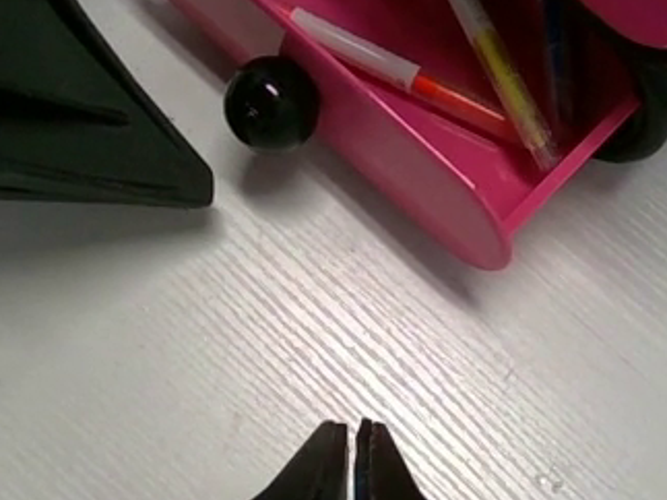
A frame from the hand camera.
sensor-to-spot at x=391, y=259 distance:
0.286 m
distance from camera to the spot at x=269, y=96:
0.259 m
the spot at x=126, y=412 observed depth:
0.266 m
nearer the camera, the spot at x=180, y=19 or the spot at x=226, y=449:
the spot at x=226, y=449
